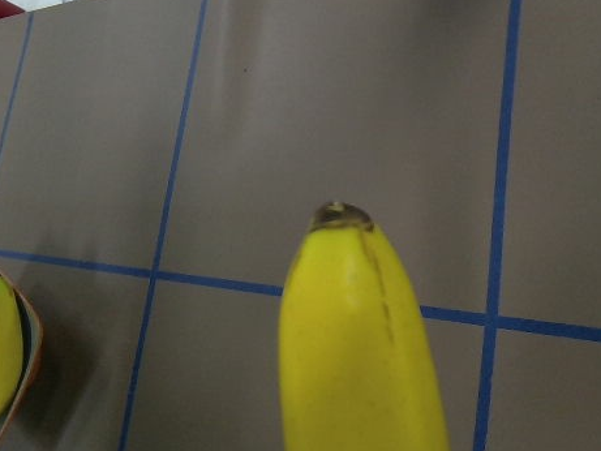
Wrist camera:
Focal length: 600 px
Q: please estimate depth for the held banana at (365, 382)
(in metres) No need to be exact.
A: roughly 0.14 m
Q: What's the camera's distance to the surface at (434, 125)? (in metres) No need to be exact.
A: roughly 0.54 m
Q: From where the camera stands, is the surface at (257, 200) or the surface at (47, 188) closer?
A: the surface at (257, 200)
Q: Distance of the surface at (350, 56) relative to the held banana at (365, 382)? (in metres) No need to be exact.
A: roughly 0.52 m
Q: How far away from the viewer does the surface at (450, 172) sit? (in metres) No need to be exact.
A: roughly 0.53 m
Q: Work out how far the surface at (47, 188) is from the surface at (18, 184). (in metres) No need to be exact.
A: roughly 0.07 m
Q: Quick one: the surface at (350, 56) or the surface at (114, 20), which is farther out from the camera?
A: the surface at (114, 20)
Q: What is the distance between the camera and the surface at (18, 184)? (in metres) No need to be exact.
A: roughly 0.92 m
